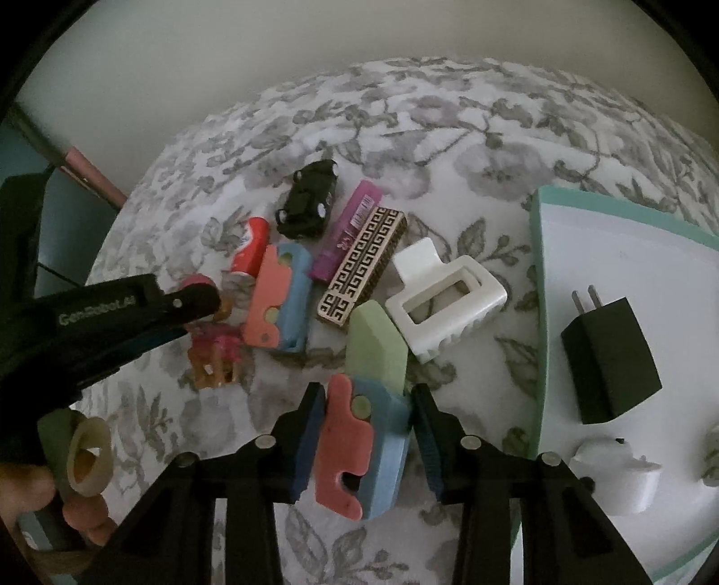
farther object (the surface at 352,198 | the surface at 475,337):
The surface at 352,198
farther object (the surface at 357,380 | the surface at 488,479):
The surface at 357,380
farther object (the surface at 150,364 | the surface at 593,224):
The surface at 150,364
